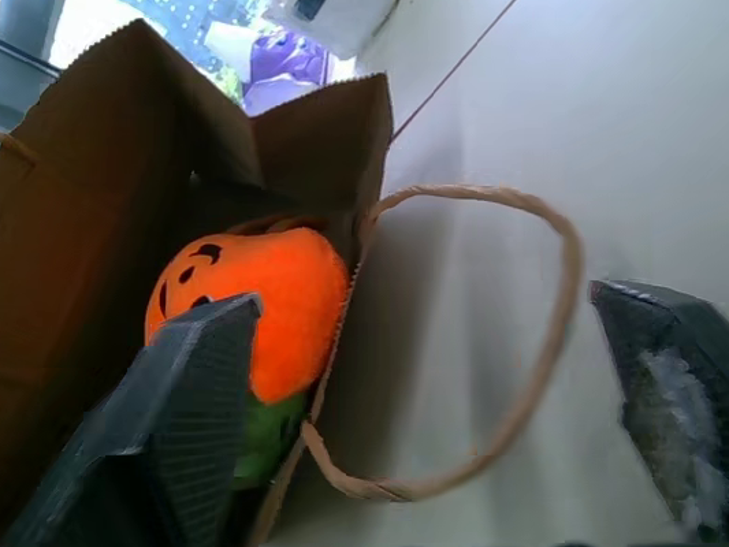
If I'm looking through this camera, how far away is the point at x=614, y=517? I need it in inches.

4.4 in

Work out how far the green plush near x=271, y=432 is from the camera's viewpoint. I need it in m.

0.190 m

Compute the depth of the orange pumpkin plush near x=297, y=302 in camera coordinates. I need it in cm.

19.2 cm

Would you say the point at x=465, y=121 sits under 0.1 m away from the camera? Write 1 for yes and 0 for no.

0

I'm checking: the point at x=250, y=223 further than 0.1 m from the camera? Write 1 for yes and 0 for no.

1

